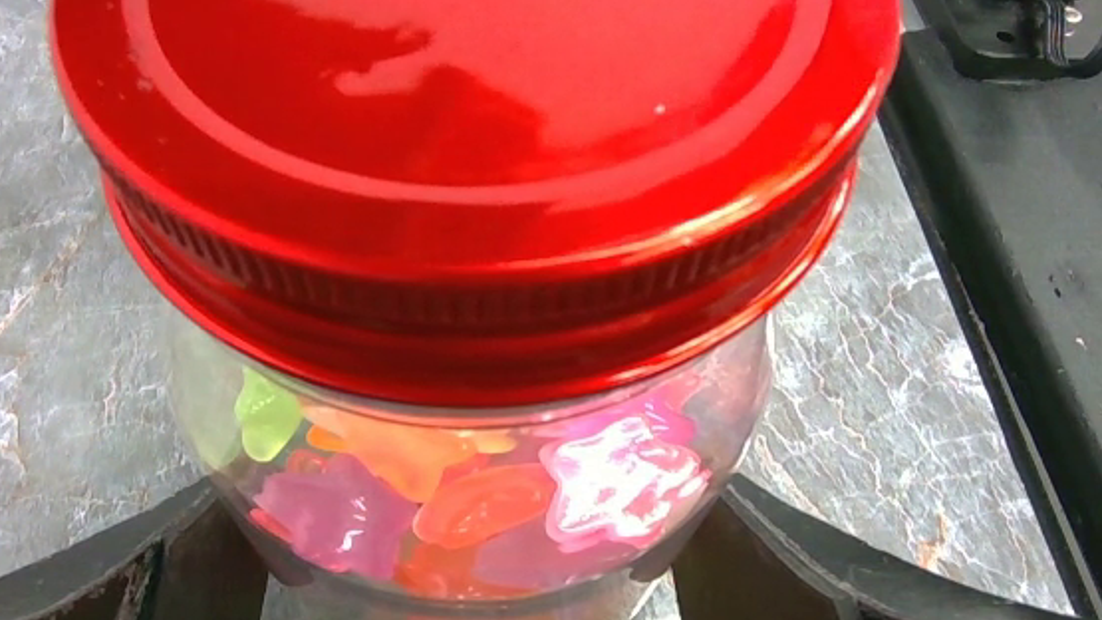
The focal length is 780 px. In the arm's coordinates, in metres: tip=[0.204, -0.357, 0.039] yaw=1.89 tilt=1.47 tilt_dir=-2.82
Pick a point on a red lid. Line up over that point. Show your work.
Red lid: at (485, 144)
Where the gripper would land: (474, 461)
Offset right in the image ≈ 0.006 m
Offset up in the image ≈ -0.030 m, ignoring height (the point only appears above the landing spot because of the viewpoint)
Image right, in the arm's axes = (cos(yaw), sin(yaw)) = (cos(1.89), sin(1.89)) = (-0.314, 0.949)
Image up, in the arm's axes = (-sin(yaw), cos(yaw)) = (-0.949, -0.314)
Move = offset right × image right + offset up × image up = 0.006 × (-0.314, 0.949) + (-0.030) × (-0.949, -0.314) = (0.027, 0.015) m
New position = tip + move = (0.204, -0.357) + (0.027, 0.015) = (0.231, -0.342) m
Length of the move = √(0.027² + 0.015²) = 0.031 m
Lined up before moving (within 0.02 m)? 0.031 ≥ 0.02, so no
